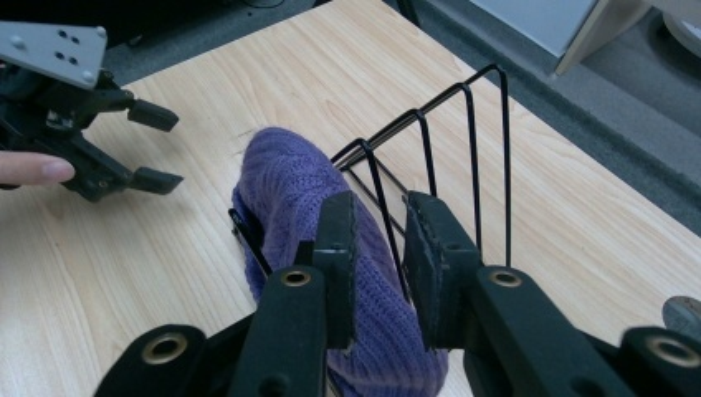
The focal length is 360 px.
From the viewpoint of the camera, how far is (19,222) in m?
0.328

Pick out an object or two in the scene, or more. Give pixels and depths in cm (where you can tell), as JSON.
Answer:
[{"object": "rack wires", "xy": [472, 141]}, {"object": "hat", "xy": [290, 186], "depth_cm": 14.8}]

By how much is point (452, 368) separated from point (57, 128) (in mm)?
343

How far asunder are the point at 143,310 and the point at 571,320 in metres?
0.352

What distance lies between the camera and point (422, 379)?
157 millimetres

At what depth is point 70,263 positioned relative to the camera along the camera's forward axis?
1.015 ft

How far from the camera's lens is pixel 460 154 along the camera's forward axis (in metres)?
0.379

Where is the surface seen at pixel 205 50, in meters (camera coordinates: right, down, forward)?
(-0.562, -0.577, 1.396)

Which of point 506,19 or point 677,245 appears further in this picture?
point 506,19

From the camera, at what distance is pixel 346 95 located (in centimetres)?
42.0

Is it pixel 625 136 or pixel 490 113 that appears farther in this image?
pixel 625 136

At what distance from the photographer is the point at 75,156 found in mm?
263

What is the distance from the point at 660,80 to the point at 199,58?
5.257 feet

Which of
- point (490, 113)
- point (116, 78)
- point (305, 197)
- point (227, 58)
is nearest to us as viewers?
point (305, 197)

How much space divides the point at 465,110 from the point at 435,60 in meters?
0.088

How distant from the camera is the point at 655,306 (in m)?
0.301

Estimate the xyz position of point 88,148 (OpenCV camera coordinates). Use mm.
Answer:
(-200, -38, 273)

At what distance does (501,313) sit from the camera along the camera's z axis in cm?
5.9
